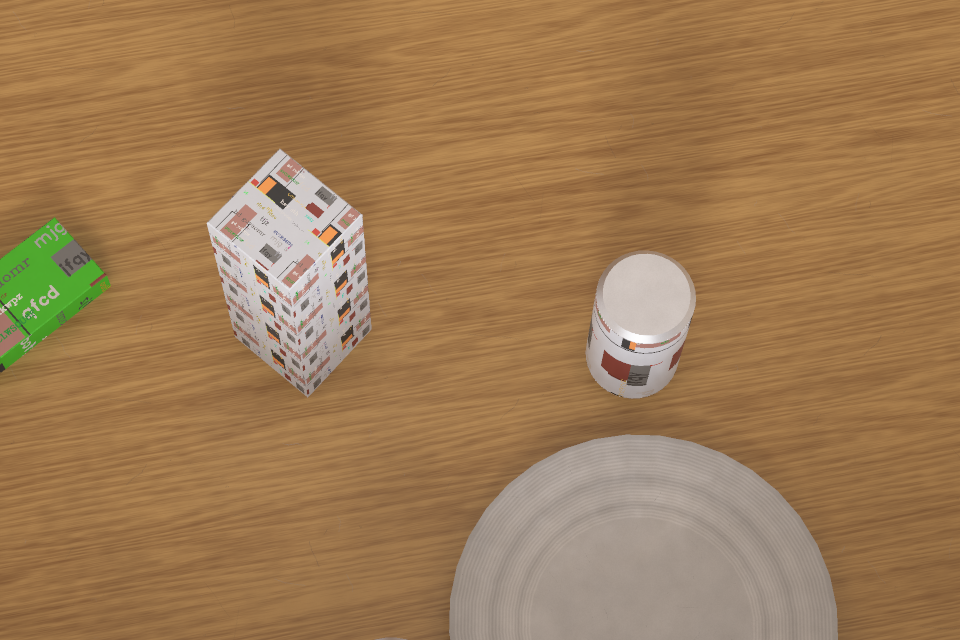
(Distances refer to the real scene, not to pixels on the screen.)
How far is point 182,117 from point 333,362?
22.8 cm

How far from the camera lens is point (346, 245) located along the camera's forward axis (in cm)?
141.3

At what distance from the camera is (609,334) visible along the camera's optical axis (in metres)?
1.480

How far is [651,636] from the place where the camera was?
4.967ft

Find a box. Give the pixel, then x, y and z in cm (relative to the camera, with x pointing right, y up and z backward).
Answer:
(293, 271), at (-11.5, 3.0, -138.2)

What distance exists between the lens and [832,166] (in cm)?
164.3

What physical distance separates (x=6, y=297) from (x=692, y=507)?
19.74 inches

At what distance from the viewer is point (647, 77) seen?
1666 millimetres

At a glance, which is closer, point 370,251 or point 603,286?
point 603,286

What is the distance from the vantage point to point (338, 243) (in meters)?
1.396

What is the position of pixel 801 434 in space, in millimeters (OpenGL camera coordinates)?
(226, -80, -1570)

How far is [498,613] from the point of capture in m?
1.511

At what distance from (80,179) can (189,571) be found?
0.306 m

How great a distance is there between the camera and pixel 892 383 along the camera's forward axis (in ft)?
5.199

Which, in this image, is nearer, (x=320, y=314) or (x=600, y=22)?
(x=320, y=314)

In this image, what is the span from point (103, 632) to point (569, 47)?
549 mm

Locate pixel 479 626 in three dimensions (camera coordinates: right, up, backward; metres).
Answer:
(0.000, -0.206, -1.504)

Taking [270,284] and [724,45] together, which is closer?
[270,284]
